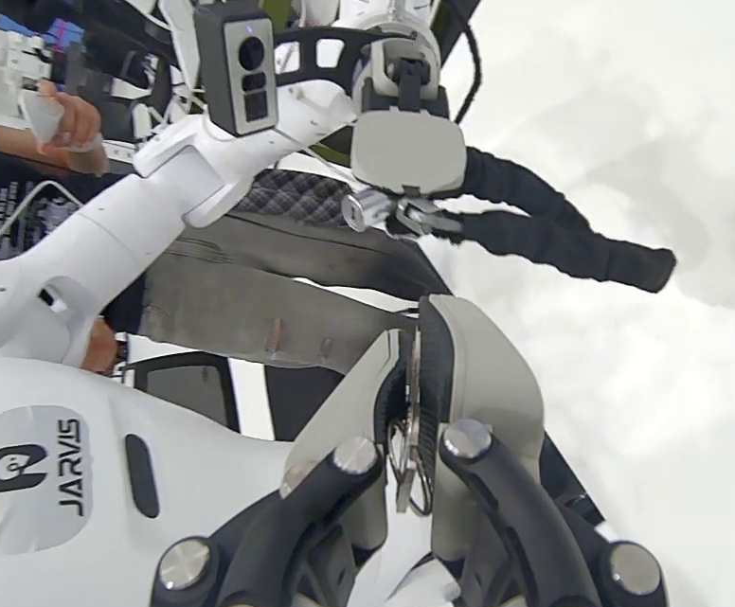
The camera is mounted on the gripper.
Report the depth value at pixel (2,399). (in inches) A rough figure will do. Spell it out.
thirteen inches
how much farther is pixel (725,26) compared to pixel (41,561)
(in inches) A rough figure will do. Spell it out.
six inches
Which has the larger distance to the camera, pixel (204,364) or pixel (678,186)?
pixel (204,364)
